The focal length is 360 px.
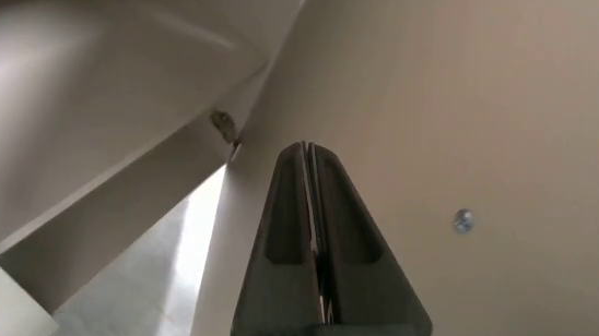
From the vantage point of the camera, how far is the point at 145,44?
403 mm

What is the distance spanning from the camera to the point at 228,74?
45.4cm

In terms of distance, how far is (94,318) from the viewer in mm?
531

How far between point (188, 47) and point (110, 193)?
0.27m

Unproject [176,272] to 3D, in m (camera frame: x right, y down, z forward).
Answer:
(-0.224, 0.190, 0.630)

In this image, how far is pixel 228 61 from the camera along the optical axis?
1.518 ft

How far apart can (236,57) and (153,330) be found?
1.513ft

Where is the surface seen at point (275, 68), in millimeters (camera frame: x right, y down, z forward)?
(-35, -146, 522)

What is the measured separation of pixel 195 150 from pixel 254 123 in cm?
14.6

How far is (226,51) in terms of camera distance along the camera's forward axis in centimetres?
46.7

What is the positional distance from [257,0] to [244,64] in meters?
0.09

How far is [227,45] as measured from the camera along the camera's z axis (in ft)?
1.55

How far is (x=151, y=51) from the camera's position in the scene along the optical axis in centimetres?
40.3

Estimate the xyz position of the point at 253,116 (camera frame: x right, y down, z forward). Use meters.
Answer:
(-0.077, -0.085, 0.581)

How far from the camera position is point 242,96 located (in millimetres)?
570

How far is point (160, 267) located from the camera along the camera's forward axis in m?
0.62
